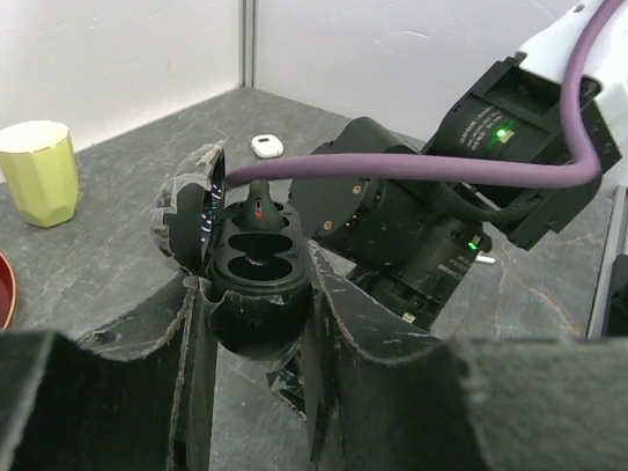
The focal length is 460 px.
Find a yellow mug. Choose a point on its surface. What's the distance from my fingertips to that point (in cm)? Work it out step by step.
Where the fingertips would meet: at (261, 252), depth ≈ 14.9 cm
Yellow mug: at (32, 152), depth ≈ 48.6 cm
Ahead = object depth − fingertip depth = 48.6 − 14.9 = 33.7 cm
Right of the fingertips ≈ -25.1 cm
Down from the fingertips ≈ -6.5 cm
Straight-line distance = √(ahead² + right² + down²) = √(33.7² + (-25.1)² + (-6.5)²) = 42.5 cm
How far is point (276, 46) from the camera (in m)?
0.96
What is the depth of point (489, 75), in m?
0.26
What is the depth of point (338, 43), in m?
0.87
